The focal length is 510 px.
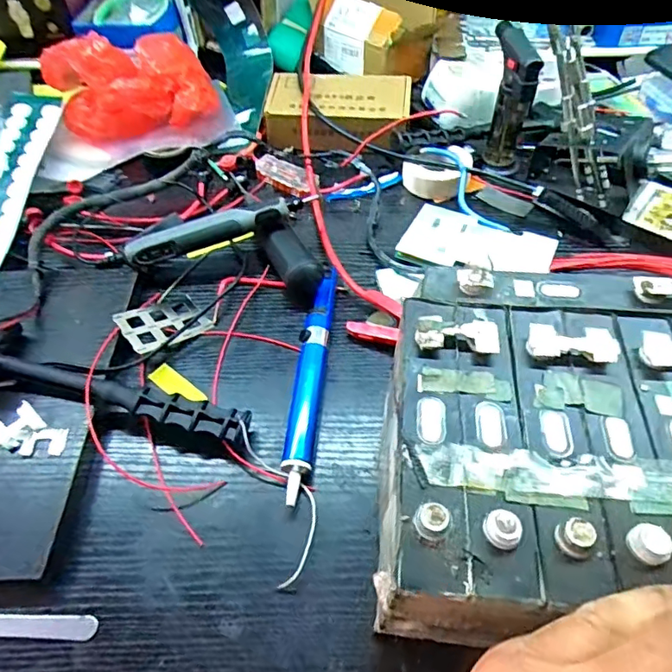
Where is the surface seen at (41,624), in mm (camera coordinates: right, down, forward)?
(-159, 156, 276)

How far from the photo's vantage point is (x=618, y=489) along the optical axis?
0.707 ft

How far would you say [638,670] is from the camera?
0.15 m

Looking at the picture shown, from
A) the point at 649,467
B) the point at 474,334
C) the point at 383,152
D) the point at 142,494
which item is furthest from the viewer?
the point at 383,152

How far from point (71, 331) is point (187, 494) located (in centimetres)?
15.8

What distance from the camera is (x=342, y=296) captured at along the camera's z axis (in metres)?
0.42

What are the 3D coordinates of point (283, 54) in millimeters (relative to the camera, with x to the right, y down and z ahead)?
(-63, -341, 620)

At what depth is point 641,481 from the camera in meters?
0.22

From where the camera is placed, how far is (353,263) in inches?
17.72

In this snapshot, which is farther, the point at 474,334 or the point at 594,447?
the point at 474,334

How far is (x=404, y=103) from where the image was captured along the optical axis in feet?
1.75

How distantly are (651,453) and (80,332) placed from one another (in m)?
0.37

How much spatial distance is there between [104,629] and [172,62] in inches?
19.82

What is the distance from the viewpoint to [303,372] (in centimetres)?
35.5

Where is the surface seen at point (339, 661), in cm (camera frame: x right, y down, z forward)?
(0.2, 16.8, 26.4)

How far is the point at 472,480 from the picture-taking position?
0.22 m

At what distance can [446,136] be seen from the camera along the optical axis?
1.655ft

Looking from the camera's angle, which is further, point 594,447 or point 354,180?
point 354,180

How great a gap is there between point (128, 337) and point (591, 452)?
0.31 meters

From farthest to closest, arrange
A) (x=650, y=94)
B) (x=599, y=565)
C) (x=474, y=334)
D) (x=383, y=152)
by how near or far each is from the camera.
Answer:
(x=650, y=94) > (x=383, y=152) > (x=474, y=334) > (x=599, y=565)

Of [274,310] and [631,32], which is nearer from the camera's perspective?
[274,310]

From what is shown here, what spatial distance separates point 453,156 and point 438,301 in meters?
0.27

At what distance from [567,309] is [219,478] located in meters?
0.23
